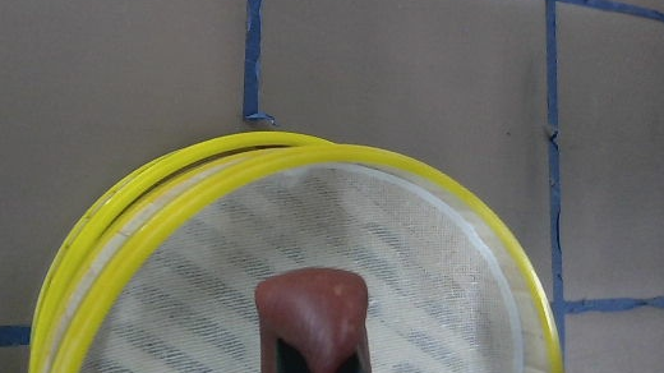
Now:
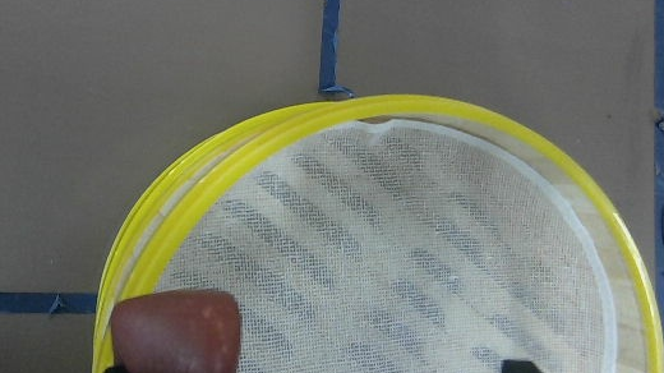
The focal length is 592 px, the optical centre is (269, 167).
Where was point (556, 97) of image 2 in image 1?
[461, 118]
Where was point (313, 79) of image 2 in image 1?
[237, 107]
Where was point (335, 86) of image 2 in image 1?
[258, 113]
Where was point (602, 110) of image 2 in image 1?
[502, 129]
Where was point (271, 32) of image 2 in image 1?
[195, 62]
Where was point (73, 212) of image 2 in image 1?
[0, 245]
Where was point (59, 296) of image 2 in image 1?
out of view
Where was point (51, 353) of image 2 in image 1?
out of view
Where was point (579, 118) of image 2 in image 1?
[482, 136]
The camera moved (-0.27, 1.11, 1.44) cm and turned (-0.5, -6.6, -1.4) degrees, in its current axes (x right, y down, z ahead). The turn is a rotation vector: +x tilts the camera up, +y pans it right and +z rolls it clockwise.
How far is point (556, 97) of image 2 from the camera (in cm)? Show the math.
Match in image 1: (461, 118)
Lens distortion: small
Without the rotation = (461, 118) rotated by (0.5, 6.6, 1.4) degrees = (541, 116)
Disparity in y = 116 - 97 = 19 px
Pixels from centre = 116 - 167 = -51 px
Depth = (focal length * move down - pixels from centre * move ahead) / disparity = (592 * 1.11 - (-51) * 1.44) / 19 = (657.12 - (-73.44)) / 19 = 730.56 / 19 = 38.5 cm
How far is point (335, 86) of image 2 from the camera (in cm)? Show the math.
Match in image 1: (258, 113)
Lens distortion: small
Without the rotation = (258, 113) rotated by (0.5, 6.6, 1.4) degrees = (328, 108)
Disparity in y = 108 - 86 = 22 px
Pixels from centre = 108 - 167 = -59 px
Depth = (focal length * move down - pixels from centre * move ahead) / disparity = (592 * 1.11 - (-59) * 1.44) / 22 = (657.12 - (-84.96)) / 22 = 742.08 / 22 = 33.7 cm
